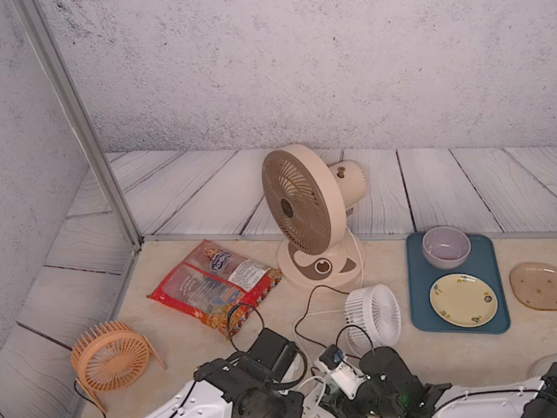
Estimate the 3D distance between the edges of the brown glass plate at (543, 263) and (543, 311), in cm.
12.2
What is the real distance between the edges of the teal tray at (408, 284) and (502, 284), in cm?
21.9
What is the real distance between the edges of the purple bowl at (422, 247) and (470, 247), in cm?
11.3
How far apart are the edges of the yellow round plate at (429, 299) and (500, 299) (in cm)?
15.9
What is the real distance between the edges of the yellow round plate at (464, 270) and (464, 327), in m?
0.148
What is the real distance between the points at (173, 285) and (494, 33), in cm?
84.7
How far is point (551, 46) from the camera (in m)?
0.909
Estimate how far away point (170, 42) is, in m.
0.901
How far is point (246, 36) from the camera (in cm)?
89.6
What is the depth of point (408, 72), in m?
0.947
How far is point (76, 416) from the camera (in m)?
0.972
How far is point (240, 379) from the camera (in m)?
0.608
